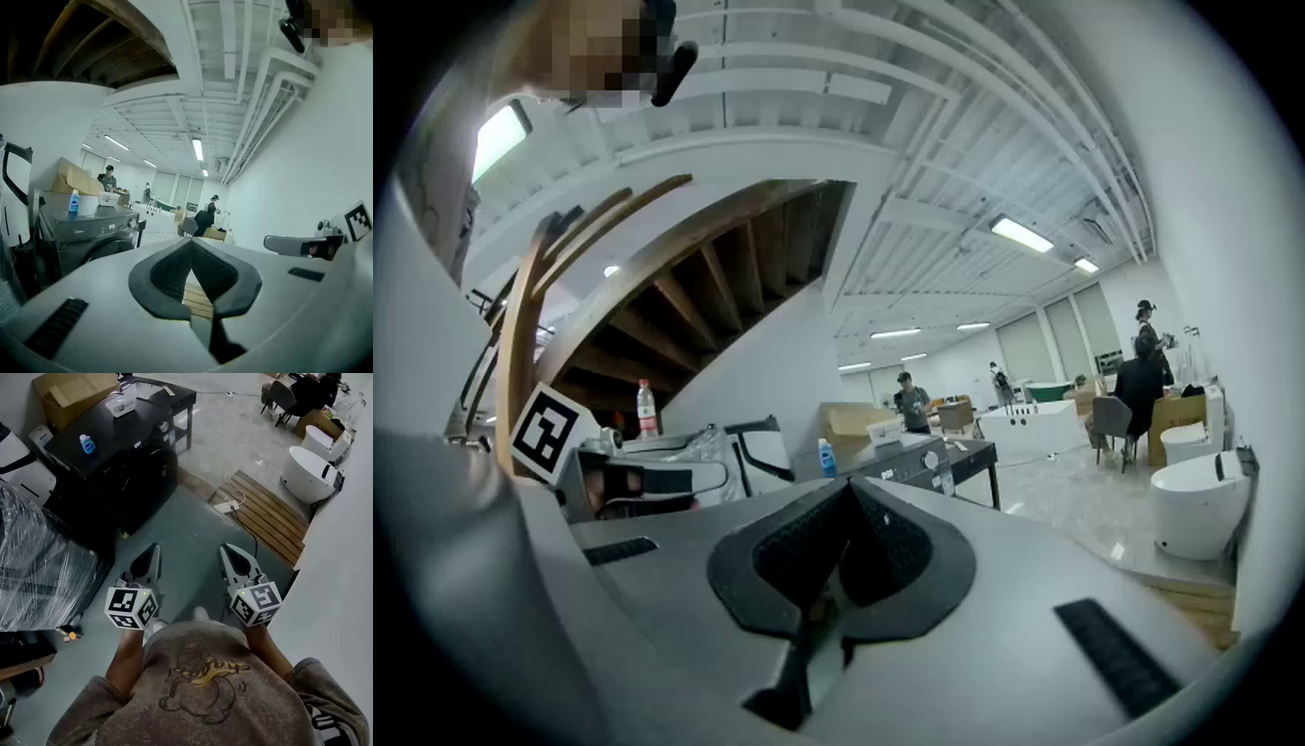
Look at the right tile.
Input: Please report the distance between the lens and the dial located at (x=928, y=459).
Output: 775 mm.
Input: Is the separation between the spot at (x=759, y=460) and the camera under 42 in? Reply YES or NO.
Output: NO.
